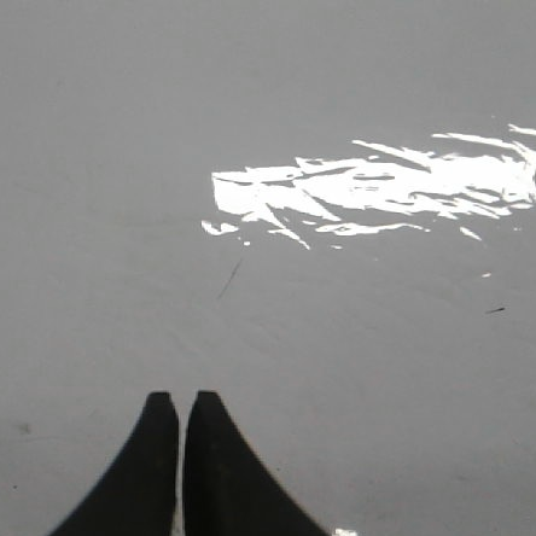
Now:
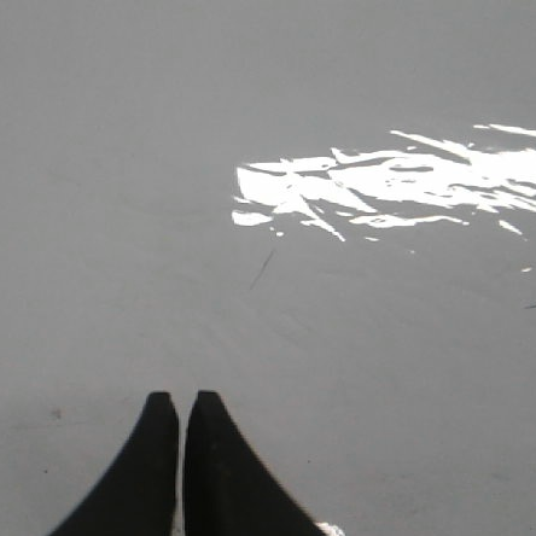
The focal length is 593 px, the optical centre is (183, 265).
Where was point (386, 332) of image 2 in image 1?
[352, 339]
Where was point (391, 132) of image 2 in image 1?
[353, 141]
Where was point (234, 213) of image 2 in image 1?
[202, 223]
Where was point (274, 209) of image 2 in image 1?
[241, 218]
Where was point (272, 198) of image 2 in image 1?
[239, 208]
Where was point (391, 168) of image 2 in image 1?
[354, 177]
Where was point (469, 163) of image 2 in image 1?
[429, 171]
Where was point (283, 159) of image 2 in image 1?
[248, 169]
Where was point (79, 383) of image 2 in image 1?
[48, 397]
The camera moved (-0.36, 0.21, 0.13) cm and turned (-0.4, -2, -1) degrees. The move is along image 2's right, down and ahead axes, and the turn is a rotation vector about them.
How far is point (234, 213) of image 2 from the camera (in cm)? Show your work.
Same point in image 1: (202, 223)
Lens distortion: small
With the camera's turn undone = (202, 223) rotated by (0.4, 2, 1) degrees = (224, 219)
Shift in x = 224 − 234 = -10 px
Pixels from centre = 224 − 183 = 41 px
Depth = (focal length × move right − pixels from centre × move ahead) / shift = (593 × (-0.36) − 41 × 0.13) / (-10) = (-213.48 − 5.33) / (-10) = -218.81 / (-10) = 21.9 cm
